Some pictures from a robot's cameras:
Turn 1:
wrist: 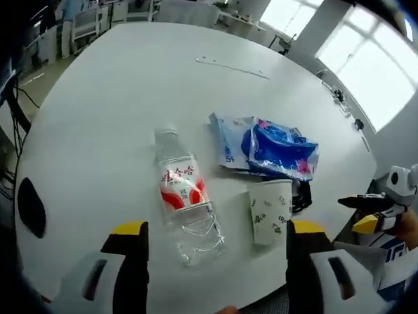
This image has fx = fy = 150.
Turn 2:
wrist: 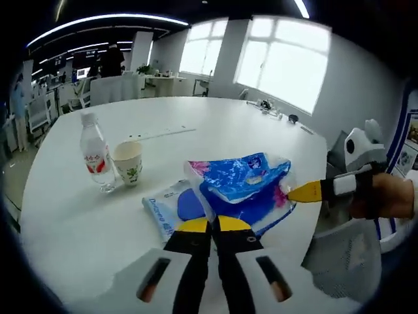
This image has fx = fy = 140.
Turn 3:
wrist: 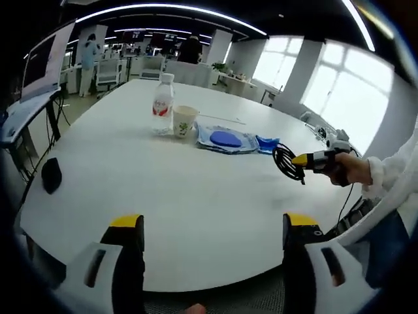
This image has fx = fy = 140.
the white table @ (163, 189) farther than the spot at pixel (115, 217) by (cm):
8.0
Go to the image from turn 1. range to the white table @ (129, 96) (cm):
24.6
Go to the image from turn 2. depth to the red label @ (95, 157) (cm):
17.4
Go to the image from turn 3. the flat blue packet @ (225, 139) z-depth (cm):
44.2
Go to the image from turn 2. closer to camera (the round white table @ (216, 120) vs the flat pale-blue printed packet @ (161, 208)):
flat pale-blue printed packet
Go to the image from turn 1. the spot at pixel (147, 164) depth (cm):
19.7
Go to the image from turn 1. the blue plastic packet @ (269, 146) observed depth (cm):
22.5
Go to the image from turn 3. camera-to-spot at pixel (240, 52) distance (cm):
475.1
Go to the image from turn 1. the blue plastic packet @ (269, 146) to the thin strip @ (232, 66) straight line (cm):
34.8
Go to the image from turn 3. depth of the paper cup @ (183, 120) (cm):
35.7
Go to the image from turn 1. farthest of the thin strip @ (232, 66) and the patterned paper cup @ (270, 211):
thin strip
